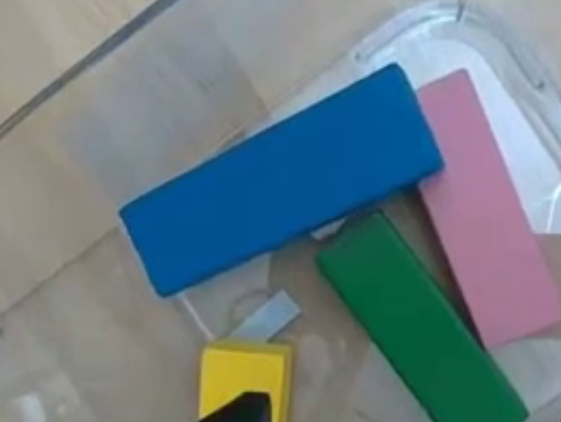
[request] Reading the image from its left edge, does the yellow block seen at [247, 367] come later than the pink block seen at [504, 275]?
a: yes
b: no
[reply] b
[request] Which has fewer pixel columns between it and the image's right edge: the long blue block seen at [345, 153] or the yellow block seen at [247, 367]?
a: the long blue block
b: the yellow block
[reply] a
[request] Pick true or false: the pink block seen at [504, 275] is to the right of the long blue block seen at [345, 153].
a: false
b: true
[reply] b
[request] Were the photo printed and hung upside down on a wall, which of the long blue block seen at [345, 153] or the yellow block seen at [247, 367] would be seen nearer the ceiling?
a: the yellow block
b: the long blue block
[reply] a
